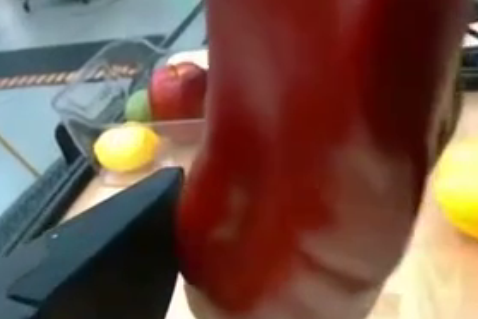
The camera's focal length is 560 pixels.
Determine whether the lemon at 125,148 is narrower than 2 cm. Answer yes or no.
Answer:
No
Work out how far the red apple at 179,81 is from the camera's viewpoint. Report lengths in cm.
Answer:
Approx. 60.7 cm
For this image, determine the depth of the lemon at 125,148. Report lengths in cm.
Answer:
Approx. 58.1 cm
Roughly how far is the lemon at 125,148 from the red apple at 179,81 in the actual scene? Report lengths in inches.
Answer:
Approx. 3.6 in
